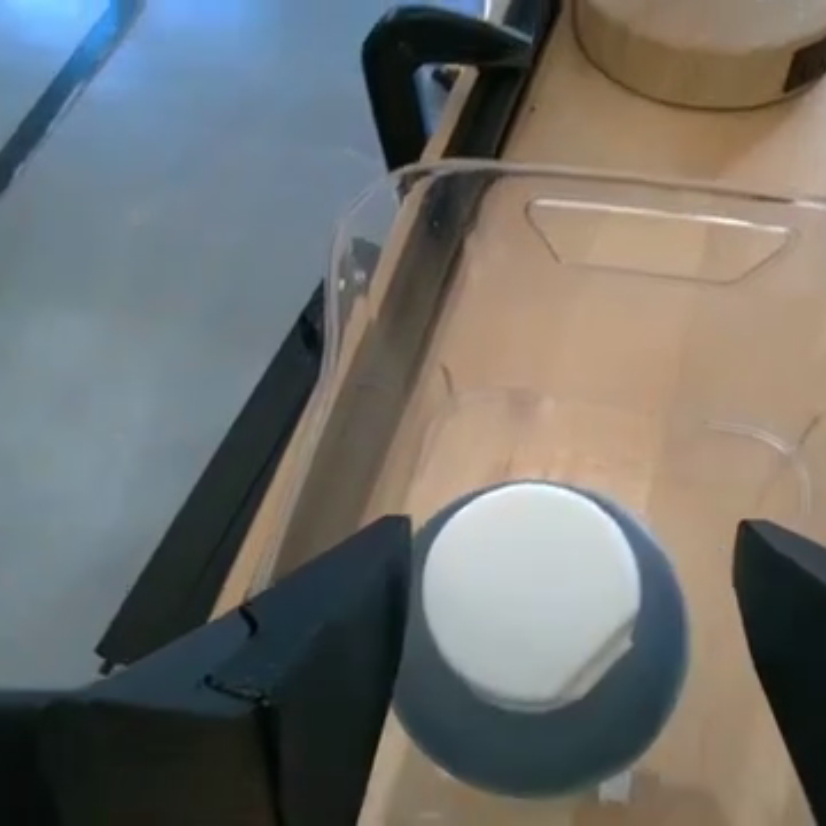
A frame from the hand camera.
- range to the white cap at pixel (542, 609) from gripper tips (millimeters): 21
